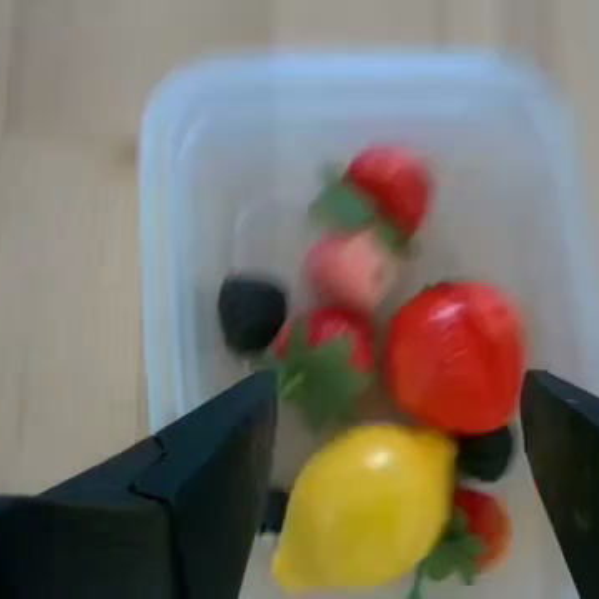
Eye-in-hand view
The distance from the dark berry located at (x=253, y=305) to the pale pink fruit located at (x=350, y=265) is 3.5 centimetres.
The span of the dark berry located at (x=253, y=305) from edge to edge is 2.3 centimetres.
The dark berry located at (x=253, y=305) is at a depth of 17.5 centimetres.
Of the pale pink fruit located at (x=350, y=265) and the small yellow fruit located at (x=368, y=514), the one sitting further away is the pale pink fruit.
